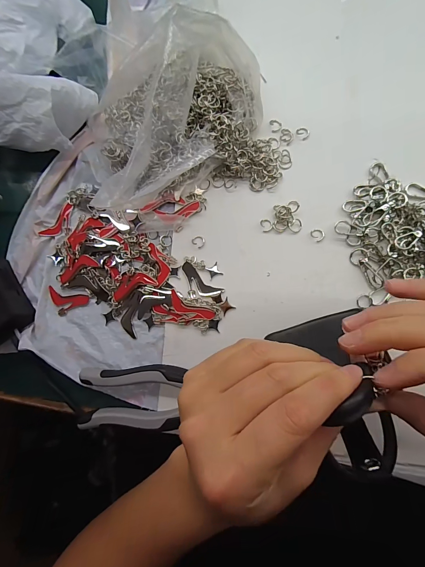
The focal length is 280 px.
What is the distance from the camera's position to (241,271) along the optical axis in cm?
27.1

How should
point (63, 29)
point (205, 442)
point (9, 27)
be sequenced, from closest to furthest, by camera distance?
point (205, 442)
point (9, 27)
point (63, 29)

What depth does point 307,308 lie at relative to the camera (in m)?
0.260

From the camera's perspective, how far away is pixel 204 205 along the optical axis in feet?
0.926

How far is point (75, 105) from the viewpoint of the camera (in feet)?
0.911

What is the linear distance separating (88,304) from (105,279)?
0.031 meters

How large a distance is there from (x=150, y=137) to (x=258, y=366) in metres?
0.238

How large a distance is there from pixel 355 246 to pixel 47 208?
0.314 metres

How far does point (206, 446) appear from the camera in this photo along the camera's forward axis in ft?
0.404

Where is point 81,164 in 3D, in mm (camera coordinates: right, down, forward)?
(-141, -127, 302)

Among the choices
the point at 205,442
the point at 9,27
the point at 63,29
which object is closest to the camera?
the point at 205,442

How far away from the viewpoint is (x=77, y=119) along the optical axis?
0.943 feet

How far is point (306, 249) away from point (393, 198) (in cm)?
8.6

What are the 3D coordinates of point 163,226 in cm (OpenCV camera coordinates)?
(-5.0, -5.8, 28.6)

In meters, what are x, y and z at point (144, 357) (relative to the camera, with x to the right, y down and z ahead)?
(-0.066, 0.072, 0.273)

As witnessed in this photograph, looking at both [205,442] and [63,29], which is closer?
[205,442]

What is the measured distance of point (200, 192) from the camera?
0.928ft

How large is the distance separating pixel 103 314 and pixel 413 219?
30.2 cm

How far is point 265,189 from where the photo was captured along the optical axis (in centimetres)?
27.8

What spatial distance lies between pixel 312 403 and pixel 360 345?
0.044 meters

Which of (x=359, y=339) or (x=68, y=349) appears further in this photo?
(x=68, y=349)

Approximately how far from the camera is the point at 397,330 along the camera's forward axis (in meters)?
0.133
